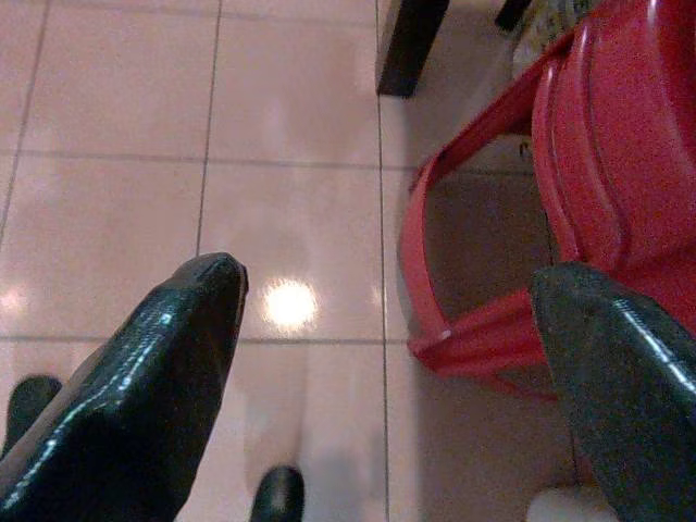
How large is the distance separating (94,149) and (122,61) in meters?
0.170

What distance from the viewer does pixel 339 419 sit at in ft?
2.132

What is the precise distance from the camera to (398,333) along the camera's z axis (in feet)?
2.285

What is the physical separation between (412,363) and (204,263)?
0.643m

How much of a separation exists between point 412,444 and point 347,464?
10.3 centimetres

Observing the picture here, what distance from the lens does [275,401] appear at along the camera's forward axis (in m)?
0.646

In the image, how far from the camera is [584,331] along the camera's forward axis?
0.079m

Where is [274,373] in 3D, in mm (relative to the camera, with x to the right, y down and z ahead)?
(-108, 175, 656)

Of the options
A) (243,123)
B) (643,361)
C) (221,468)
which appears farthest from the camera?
(243,123)

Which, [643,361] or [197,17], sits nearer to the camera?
[643,361]

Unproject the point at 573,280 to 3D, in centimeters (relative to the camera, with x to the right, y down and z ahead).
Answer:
(4.4, 0.5, 8.6)

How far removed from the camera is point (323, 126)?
2.511ft

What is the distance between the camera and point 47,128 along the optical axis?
71.6 cm

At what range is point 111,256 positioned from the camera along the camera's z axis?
0.671 m

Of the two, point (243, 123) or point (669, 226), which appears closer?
point (669, 226)

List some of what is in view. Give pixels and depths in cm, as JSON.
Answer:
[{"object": "red plastic stool", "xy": [608, 143], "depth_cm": 29.9}]

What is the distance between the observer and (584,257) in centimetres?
32.9

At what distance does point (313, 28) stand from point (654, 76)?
676 mm
